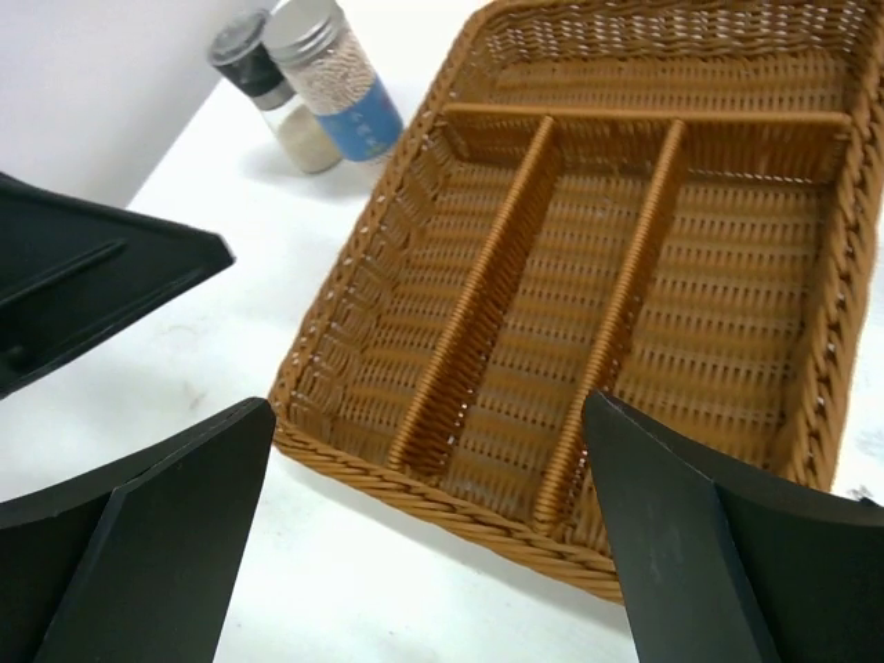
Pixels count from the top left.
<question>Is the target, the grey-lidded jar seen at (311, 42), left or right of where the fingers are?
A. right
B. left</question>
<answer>B. left</answer>
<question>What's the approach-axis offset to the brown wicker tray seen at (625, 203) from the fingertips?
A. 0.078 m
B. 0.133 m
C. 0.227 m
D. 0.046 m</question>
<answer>C. 0.227 m</answer>
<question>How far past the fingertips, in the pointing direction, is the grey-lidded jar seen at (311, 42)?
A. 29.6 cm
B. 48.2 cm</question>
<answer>A. 29.6 cm</answer>
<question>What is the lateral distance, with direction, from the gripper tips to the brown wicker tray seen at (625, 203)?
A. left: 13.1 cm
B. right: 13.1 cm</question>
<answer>B. right: 13.1 cm</answer>
